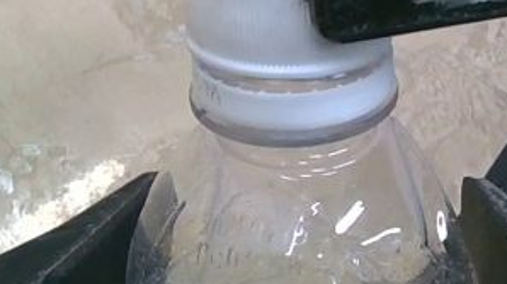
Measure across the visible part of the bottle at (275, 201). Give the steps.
Physical size ≈ 5.2 cm
Opposite edges: (147, 201), (446, 201)
Apparent size = 446 − 147 = 299 px
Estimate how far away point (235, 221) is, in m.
0.099
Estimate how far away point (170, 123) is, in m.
0.402
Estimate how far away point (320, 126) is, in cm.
9.9
